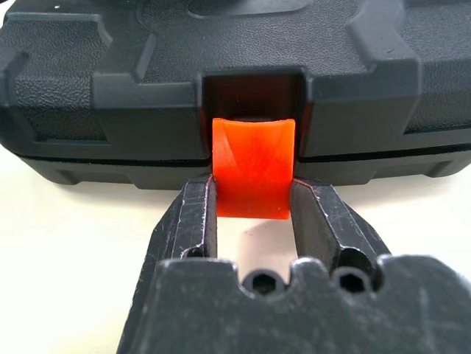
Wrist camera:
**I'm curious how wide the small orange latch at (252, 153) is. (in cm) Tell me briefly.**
The real-world width of the small orange latch at (252, 153) is close to 2.7 cm.

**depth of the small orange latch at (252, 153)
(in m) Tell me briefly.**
In camera coordinates, the small orange latch at (252, 153) has a depth of 0.097 m.

